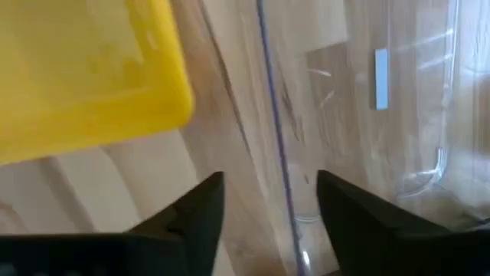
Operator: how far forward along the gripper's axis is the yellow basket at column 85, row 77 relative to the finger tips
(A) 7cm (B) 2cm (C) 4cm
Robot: (A)
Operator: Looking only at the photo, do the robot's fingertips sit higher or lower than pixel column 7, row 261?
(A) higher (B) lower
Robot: (A)
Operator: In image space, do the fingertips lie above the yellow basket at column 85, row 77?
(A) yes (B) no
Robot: (B)
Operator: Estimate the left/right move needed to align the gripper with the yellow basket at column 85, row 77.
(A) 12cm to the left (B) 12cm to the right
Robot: (A)
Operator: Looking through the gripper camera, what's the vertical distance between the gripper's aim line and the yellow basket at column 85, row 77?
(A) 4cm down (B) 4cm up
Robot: (B)
